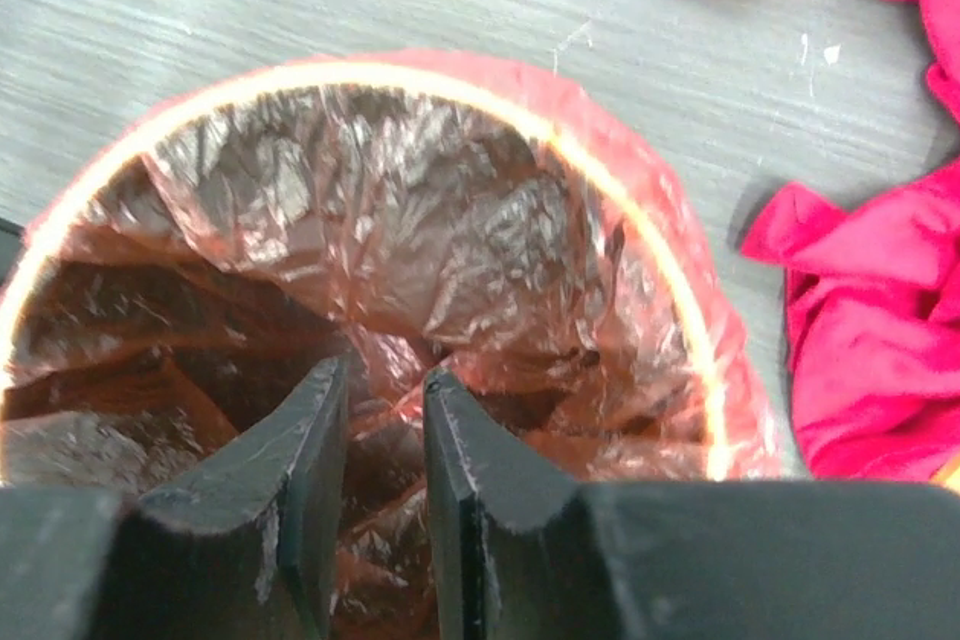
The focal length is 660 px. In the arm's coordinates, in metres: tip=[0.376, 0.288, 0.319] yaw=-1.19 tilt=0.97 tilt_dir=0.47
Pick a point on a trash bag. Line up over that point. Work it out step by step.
Trash bag: pixel (396, 210)
Where the gripper would land: (443, 359)
Gap right in the image ≈ -0.002 m
Gap up in the image ≈ 0.048 m
Image right, in the arm's axes = (cos(yaw), sin(yaw)) = (cos(-1.19), sin(-1.19)) = (0.372, -0.928)
Image up, in the arm's axes = (-sin(yaw), cos(yaw)) = (0.928, 0.372)
Move = gap right · image right + gap up · image up = -0.002 · (0.372, -0.928) + 0.048 · (0.928, 0.372) = (0.044, 0.020) m
Target = tip + move = (0.376, 0.288) + (0.044, 0.020) = (0.420, 0.308) m
Distance to move = √(0.044² + 0.020²) = 0.048 m
Lined up before moving (within 0.02 m)? 0.048 ≥ 0.02, so no
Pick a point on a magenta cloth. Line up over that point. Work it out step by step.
Magenta cloth: pixel (918, 274)
Where the gripper would land: (443, 359)
Gap right in the image ≈ 0.283 m
Gap up in the image ≈ 0.050 m
Image right, in the arm's axes = (cos(yaw), sin(yaw)) = (cos(-1.19), sin(-1.19)) = (0.372, -0.928)
Image up, in the arm's axes = (-sin(yaw), cos(yaw)) = (0.928, 0.372)
Move = gap right · image right + gap up · image up = 0.283 · (0.372, -0.928) + 0.050 · (0.928, 0.372) = (0.152, -0.244) m
Target = tip + move = (0.376, 0.288) + (0.152, -0.244) = (0.528, 0.044) m
Distance to move = √(0.152² + (-0.244)²) = 0.287 m
Lined up before moving (within 0.02 m)? 0.287 ≥ 0.02, so no
